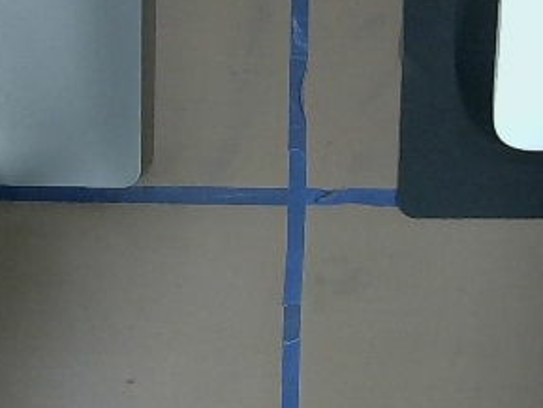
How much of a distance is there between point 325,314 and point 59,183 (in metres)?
0.169

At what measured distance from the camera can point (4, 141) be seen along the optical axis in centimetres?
47.9

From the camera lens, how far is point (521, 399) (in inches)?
20.39

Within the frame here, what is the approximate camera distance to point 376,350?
1.674 ft

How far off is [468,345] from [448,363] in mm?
16

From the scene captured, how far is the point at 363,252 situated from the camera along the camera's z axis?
50.4 cm

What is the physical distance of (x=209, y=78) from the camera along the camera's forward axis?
490 mm

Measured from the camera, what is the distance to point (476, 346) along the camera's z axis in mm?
513

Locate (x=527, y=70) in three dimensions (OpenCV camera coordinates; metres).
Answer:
(0.136, -0.071, 0.475)

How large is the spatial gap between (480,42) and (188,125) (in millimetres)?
169

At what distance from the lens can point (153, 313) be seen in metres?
0.501

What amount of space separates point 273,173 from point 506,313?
6.26 inches

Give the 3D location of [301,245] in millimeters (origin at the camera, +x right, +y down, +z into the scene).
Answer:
(17, 24, 502)

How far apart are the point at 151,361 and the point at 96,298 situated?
4.9 cm

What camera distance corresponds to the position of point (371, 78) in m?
0.495

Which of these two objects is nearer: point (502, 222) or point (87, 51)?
point (87, 51)

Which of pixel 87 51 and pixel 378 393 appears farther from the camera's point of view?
pixel 378 393

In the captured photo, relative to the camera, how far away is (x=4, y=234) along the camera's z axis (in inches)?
19.36

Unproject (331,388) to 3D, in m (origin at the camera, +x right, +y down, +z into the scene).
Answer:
(0.035, 0.109, 0.511)

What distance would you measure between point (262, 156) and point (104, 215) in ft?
0.313
